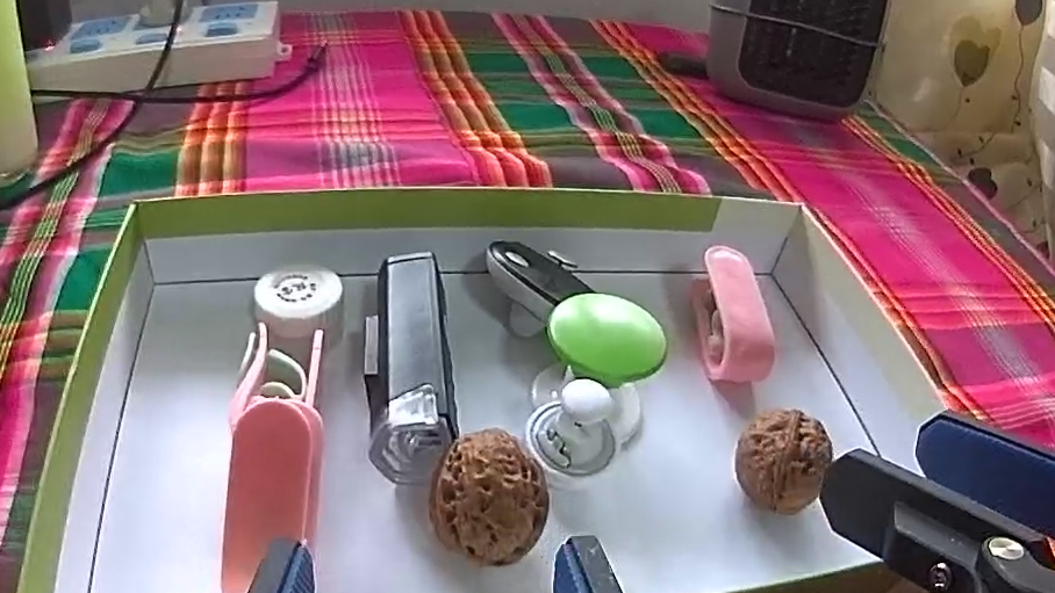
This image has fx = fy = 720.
Operator: To put the black flashlight where the green knob is, should it go right or left in the photo?
Robot: Right.
Operator: Is the pink clip to the right of the green knob or to the left of it, in the image?
Robot: Left.
Operator: Compared with the plaid cloth @ (550, 99), is the pink clip closer to the camera or farther from it?
Robot: Closer.
Operator: right or left: where does the pink clip have to go to get to the plaid cloth @ (550, 99)?
Robot: Right.
